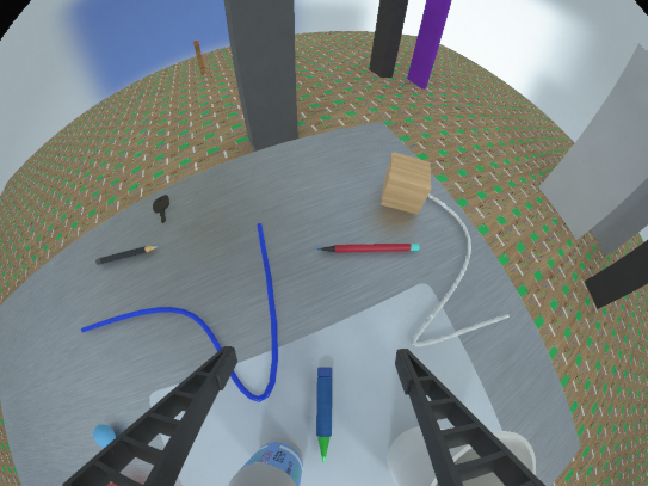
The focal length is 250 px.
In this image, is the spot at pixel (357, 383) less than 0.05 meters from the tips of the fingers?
No.
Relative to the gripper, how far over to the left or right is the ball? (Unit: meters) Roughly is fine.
Left: 0.23 meters.
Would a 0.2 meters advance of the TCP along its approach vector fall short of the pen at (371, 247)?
No.
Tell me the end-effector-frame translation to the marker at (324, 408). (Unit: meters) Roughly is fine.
Right: 0.00 meters, down: 0.08 meters and forward: 0.04 meters.
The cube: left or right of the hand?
Right.
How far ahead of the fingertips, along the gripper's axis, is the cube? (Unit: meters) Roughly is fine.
0.16 meters.
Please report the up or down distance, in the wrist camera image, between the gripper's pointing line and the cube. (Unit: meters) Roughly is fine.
Up: 0.10 meters.
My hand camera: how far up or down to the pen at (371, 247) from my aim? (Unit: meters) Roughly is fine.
Up: 0.03 meters.
